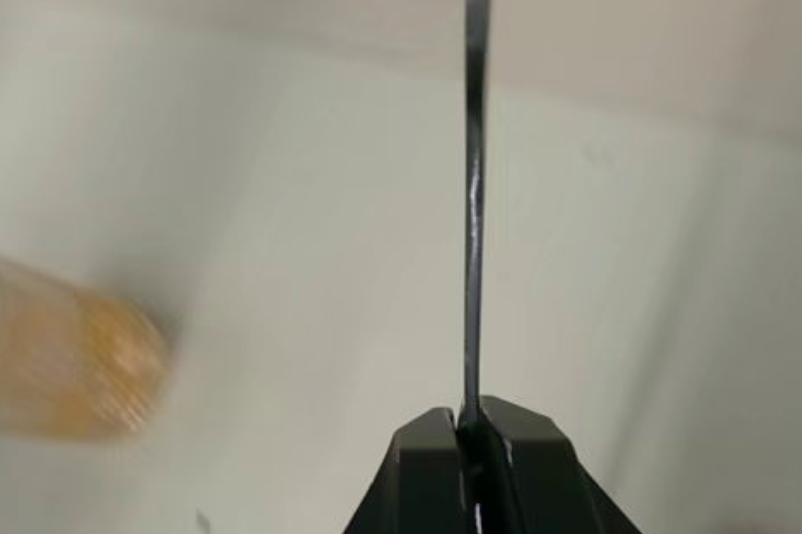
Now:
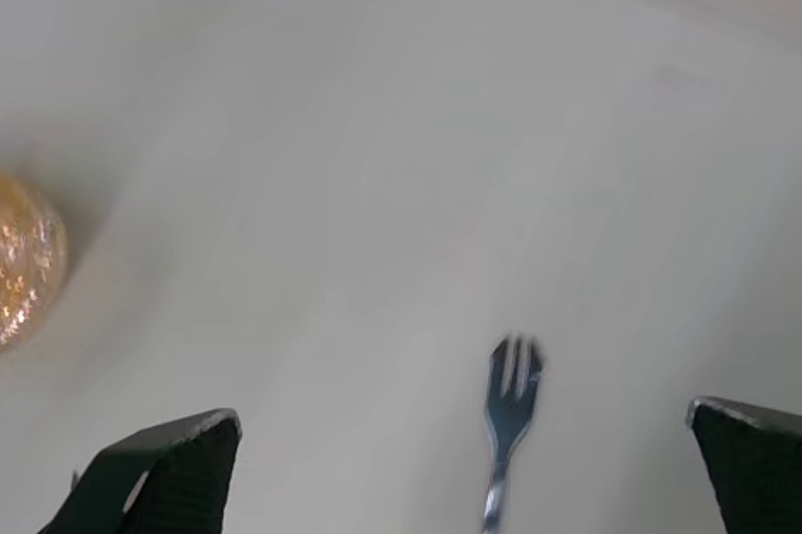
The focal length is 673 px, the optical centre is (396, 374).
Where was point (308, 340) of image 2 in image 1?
[357, 387]
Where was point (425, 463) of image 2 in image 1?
hidden
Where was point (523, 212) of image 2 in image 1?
[496, 273]
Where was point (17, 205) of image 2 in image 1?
[127, 321]
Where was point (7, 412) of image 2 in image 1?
[140, 474]
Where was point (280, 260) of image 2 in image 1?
[327, 332]
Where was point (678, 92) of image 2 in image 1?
[592, 172]
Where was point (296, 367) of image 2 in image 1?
[352, 408]
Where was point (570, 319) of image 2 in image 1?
[541, 345]
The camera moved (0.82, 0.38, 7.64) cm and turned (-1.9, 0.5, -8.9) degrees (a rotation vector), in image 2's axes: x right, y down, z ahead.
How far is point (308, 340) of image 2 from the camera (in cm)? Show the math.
Match in image 1: (357, 387)
Lens distortion: small
Without the rotation = (357, 387) rotated by (1.9, -0.5, 8.9) degrees = (351, 358)
Shift in x = 351 − 308 = 43 px
Pixels from centre = 351 − 396 = -45 px
Depth = (focal length × move right − pixels from centre × move ahead) ÷ shift = (673 × 0.82 − (-45) × 7.64) ÷ 43 = (551.86 − (-343.8)) ÷ 43 = 895.66 ÷ 43 = 20.8 cm
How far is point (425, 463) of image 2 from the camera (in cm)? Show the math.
Match in image 1: hidden, so can't triangulate
Depth ≈ 18.6 cm
